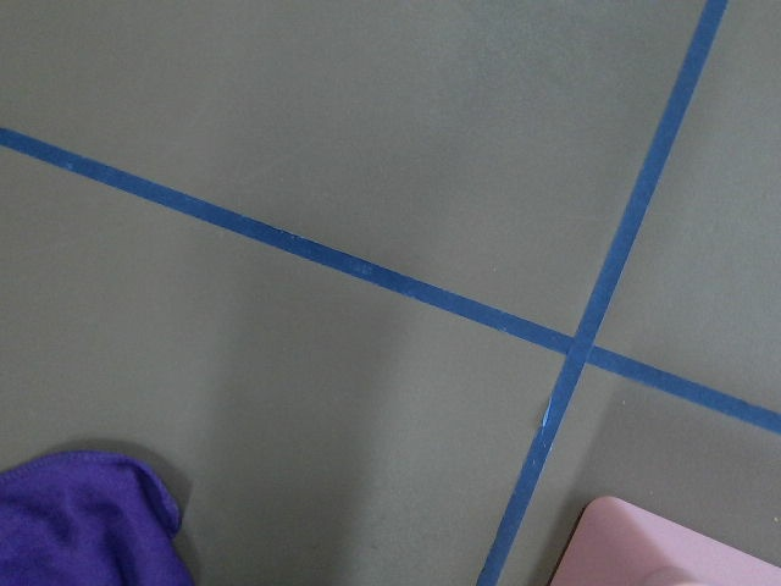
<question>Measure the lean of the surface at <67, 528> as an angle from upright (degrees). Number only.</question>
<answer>72</answer>
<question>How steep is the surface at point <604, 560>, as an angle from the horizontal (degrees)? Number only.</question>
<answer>87</answer>
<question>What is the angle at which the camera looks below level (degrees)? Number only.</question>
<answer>85</answer>
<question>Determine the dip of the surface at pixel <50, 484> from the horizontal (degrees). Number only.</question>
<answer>14</answer>
